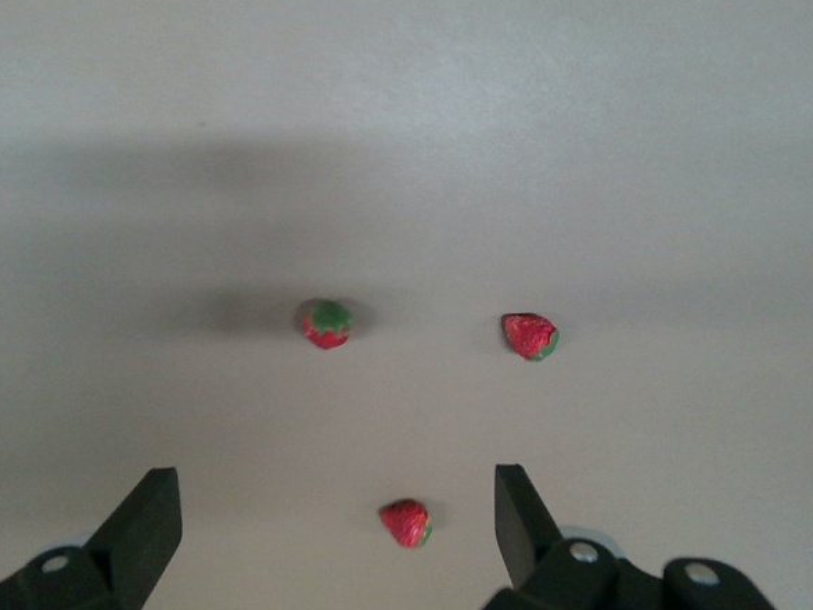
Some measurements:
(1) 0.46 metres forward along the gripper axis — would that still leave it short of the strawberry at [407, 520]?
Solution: No
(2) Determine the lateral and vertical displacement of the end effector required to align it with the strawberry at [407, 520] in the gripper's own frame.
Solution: 0.039 metres right, 0.146 metres down
